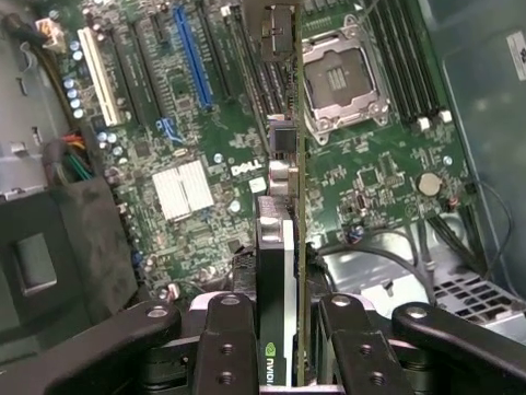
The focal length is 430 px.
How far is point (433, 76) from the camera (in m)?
0.384
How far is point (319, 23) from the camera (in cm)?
38.2
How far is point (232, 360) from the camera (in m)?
0.079
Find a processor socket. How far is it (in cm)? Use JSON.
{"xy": [347, 96], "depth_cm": 38.0}
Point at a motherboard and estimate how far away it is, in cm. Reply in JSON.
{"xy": [168, 83], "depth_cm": 37.9}
